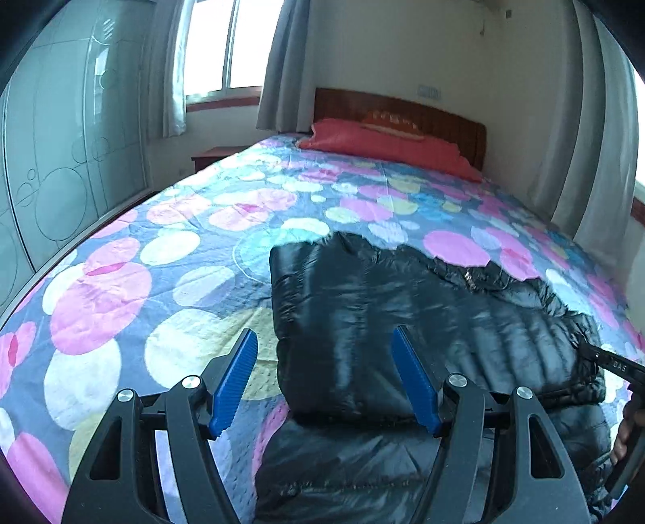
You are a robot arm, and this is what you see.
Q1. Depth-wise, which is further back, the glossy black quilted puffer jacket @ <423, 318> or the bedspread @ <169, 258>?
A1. bedspread

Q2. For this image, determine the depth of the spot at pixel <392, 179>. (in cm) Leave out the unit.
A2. 74.5

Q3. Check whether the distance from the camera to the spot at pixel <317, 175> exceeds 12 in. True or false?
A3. true

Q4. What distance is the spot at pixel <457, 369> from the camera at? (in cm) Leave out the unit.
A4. 17.5

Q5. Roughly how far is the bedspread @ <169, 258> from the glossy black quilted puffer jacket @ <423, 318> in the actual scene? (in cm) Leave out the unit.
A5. 32.7

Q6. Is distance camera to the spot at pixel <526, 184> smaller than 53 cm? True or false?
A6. false

